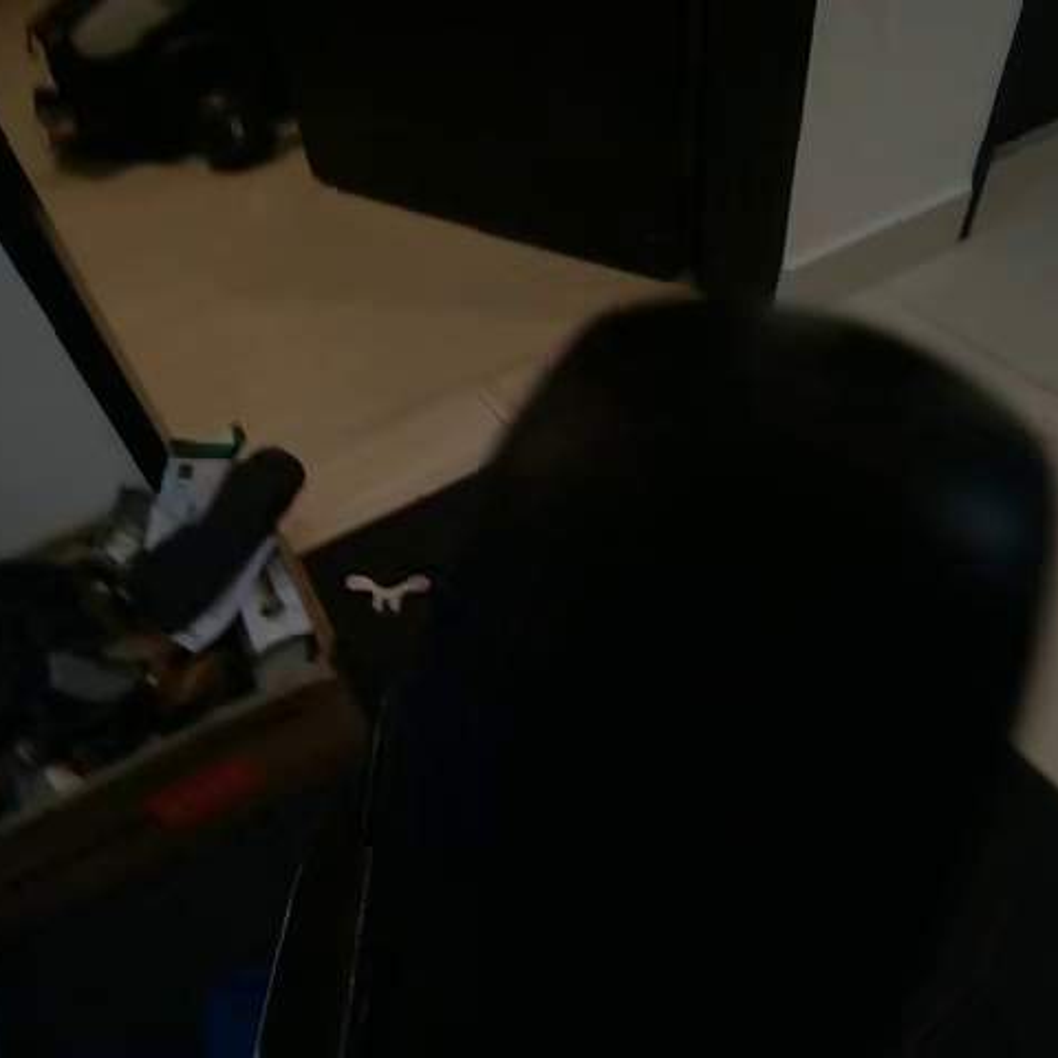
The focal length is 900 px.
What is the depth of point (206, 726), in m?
0.697
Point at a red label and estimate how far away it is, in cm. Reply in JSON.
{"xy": [221, 783], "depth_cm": 76.4}
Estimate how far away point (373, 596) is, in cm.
99.5
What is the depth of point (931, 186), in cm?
125.4
